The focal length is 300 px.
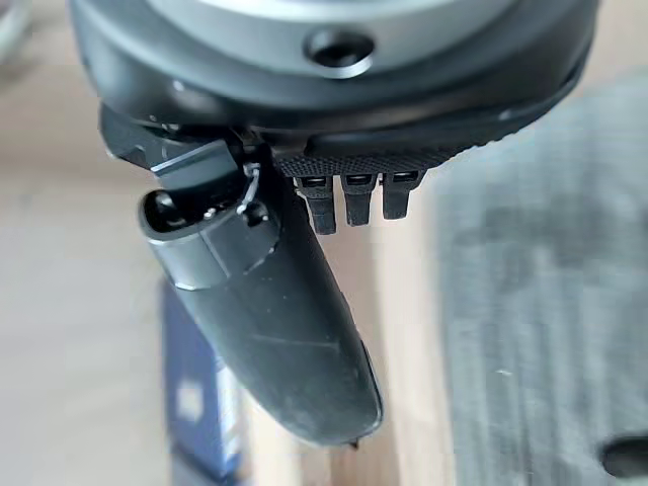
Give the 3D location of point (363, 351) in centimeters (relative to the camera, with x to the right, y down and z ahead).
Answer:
(1.2, 2.9, 8.8)

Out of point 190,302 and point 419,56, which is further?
point 190,302

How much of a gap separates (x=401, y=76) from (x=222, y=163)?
0.034m

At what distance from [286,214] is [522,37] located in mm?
47

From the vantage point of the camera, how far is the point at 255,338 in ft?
0.225

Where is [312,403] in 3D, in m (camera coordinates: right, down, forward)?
(-0.003, 0.039, 0.080)

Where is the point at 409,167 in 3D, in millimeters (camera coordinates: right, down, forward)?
(21, -21, 76)

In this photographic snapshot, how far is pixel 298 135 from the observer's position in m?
0.055

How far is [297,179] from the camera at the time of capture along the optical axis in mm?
92

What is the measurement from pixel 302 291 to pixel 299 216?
0.017 m

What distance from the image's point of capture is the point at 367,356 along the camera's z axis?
0.100 m

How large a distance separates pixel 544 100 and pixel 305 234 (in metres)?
0.050

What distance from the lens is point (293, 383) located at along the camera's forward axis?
0.249ft

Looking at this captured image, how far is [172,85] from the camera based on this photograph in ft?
0.146

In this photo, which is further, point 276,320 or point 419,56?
point 276,320

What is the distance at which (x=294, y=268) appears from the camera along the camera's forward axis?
0.065 m

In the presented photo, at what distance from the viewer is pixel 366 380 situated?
8.7 cm

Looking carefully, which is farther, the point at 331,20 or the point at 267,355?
the point at 267,355

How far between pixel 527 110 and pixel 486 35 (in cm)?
1.8

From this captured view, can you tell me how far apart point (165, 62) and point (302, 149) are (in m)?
0.027

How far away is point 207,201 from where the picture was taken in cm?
6.1
